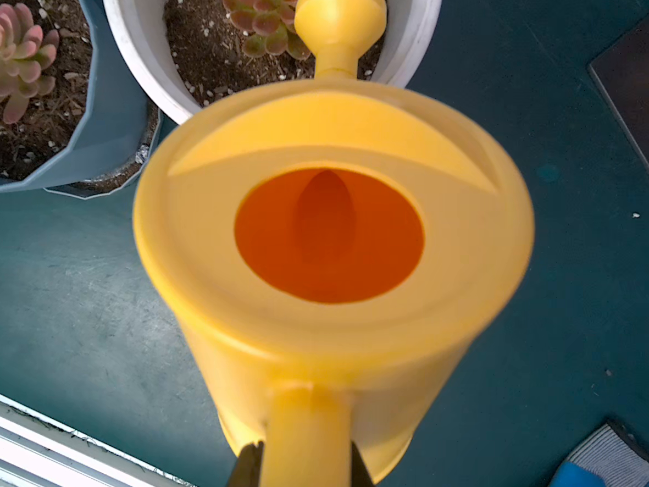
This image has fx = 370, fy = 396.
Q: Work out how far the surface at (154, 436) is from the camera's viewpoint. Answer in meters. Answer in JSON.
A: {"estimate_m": 0.340}
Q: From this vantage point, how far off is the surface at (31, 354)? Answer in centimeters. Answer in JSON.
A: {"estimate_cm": 31.7}
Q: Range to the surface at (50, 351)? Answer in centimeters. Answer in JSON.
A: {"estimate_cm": 32.0}
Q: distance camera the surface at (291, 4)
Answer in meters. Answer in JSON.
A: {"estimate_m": 0.207}
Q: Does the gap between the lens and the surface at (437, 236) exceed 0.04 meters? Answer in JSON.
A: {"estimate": true}
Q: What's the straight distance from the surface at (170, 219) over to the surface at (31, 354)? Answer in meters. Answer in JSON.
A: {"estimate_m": 0.362}
